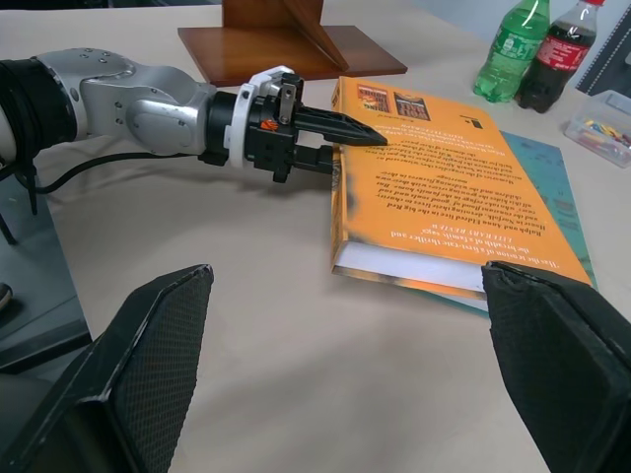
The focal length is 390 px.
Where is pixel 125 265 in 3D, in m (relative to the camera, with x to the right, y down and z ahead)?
(-0.130, 0.023, 0.271)

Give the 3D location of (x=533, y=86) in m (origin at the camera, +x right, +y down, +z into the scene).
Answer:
(0.316, -0.207, 0.537)

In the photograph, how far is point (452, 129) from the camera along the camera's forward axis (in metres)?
0.357

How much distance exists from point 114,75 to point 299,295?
8.17 inches

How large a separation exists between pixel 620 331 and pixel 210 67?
51.3cm

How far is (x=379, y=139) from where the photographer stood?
0.310m

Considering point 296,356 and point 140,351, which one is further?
point 296,356

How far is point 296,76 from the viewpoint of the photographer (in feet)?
0.944

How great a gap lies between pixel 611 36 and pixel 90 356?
0.974 meters

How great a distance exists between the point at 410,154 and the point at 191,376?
27.1cm

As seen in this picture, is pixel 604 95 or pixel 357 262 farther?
pixel 604 95

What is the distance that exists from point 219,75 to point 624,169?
1.734 feet

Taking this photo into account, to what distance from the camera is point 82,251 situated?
0.896 feet

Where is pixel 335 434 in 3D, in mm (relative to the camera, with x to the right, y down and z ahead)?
(14, 113, 213)

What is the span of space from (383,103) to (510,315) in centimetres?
31.4

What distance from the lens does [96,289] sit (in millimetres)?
256

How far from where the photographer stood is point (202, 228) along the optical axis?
303 millimetres

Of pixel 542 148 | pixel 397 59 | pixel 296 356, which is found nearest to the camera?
pixel 296 356

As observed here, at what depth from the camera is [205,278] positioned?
0.097 meters

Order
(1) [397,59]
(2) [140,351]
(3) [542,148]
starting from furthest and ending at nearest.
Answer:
(1) [397,59]
(3) [542,148]
(2) [140,351]

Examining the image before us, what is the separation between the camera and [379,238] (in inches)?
9.44

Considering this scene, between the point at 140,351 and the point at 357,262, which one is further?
the point at 357,262

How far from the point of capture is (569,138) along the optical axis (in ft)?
1.712
